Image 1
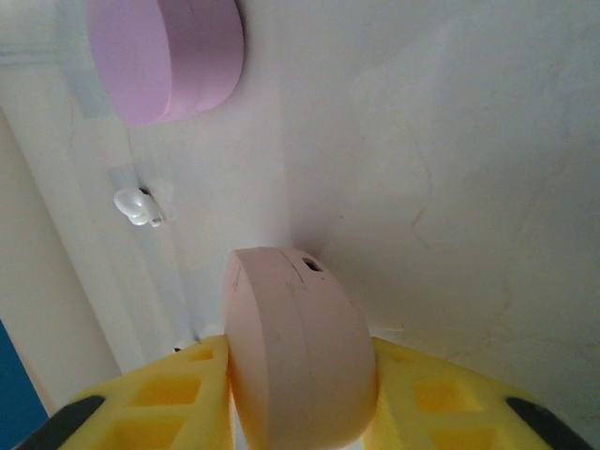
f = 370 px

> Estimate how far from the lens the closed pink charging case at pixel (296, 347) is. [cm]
6.9 cm
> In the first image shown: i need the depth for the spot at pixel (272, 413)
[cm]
6.7 cm
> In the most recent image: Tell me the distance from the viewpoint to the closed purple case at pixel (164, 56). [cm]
8.3 cm
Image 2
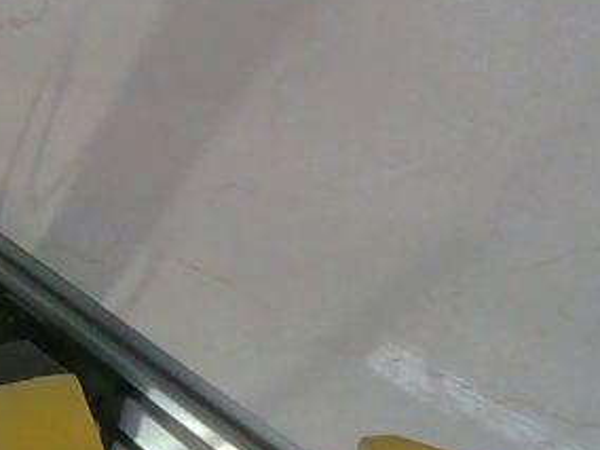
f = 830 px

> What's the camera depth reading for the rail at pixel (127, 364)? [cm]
48.5 cm
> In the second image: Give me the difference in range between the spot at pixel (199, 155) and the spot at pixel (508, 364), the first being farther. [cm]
9.2 cm
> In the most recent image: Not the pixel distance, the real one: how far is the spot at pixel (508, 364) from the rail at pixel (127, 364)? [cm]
22.8 cm
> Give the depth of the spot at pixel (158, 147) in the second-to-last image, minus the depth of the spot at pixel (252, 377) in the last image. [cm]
-26.1 cm
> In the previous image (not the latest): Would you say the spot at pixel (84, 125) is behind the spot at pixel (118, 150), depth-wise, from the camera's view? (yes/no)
yes
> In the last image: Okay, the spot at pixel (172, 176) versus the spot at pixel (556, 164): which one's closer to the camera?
the spot at pixel (556, 164)
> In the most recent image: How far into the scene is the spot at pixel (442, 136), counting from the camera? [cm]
36.2 cm
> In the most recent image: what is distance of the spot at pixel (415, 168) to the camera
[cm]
37.0 cm
